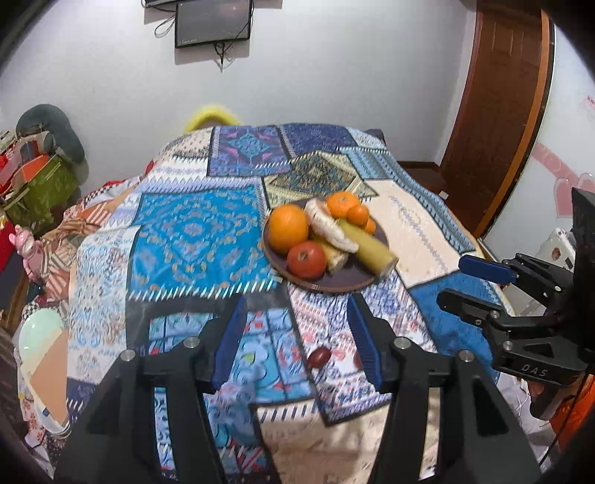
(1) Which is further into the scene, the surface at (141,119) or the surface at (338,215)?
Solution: the surface at (141,119)
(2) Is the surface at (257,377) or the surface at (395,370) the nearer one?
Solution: the surface at (395,370)
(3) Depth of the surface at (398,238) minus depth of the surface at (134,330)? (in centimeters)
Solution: 15.7 centimeters
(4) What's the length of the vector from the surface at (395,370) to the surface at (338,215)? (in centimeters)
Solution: 30.3 centimeters
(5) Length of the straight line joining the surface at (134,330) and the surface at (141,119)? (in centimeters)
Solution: 128.6 centimeters
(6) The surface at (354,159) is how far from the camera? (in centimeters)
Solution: 57.5 centimeters
